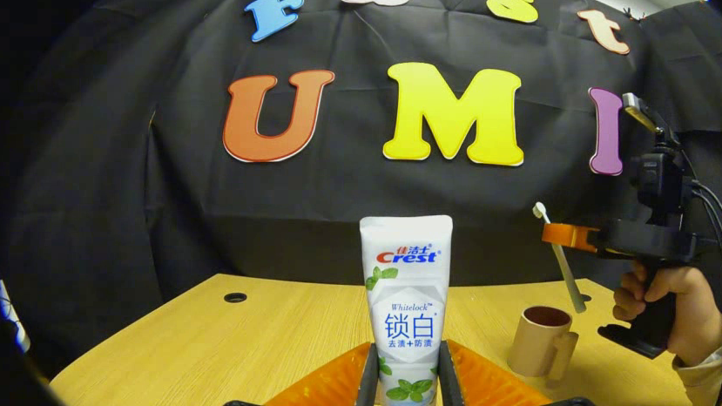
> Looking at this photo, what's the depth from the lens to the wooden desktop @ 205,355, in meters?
0.305 meters
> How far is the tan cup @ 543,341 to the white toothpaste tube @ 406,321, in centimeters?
27.2 centimeters
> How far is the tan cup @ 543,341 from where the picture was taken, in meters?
0.240 meters
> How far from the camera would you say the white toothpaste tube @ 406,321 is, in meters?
0.103 meters
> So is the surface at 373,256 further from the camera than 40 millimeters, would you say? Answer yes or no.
yes
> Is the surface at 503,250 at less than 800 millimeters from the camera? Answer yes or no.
yes
